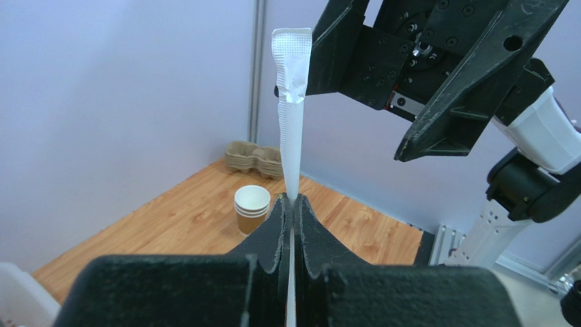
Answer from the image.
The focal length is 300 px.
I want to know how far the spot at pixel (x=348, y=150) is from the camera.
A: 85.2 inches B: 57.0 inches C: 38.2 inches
C
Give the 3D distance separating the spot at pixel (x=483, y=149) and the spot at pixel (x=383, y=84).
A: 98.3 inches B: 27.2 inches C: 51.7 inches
B
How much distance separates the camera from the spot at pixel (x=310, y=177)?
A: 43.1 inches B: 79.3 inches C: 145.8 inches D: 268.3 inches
A
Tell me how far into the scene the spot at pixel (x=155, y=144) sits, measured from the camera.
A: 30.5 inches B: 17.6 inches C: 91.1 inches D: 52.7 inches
A
